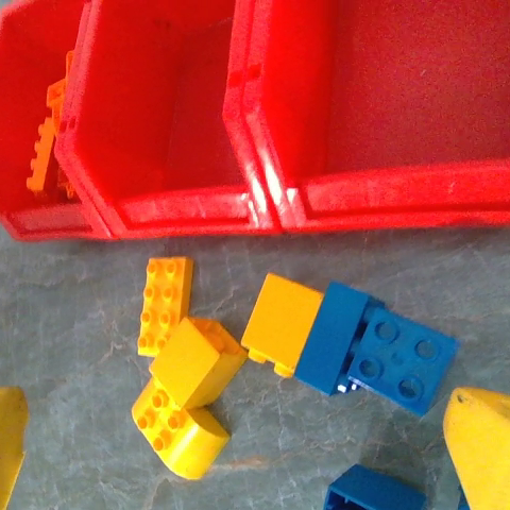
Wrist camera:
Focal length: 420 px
Operator: In this image, is the yellow brick near (187, 438) narrower than 2.2 in?
Robot: yes
Operator: If I'm looking through this camera, how far away is the yellow brick near (187, 438), in inches? Tell me briefly.
Robot: Depth: 8.9 in.
Operator: What would the yellow brick near (187, 438) measure tip to tip, in inches? Tell me briefly.
Robot: 2.3 in.
Operator: If you measured from the camera, would the yellow lego near (287, 307) or the studded blue brick near (403, 360) be closer? Tell me briefly.
Robot: The studded blue brick is in front.
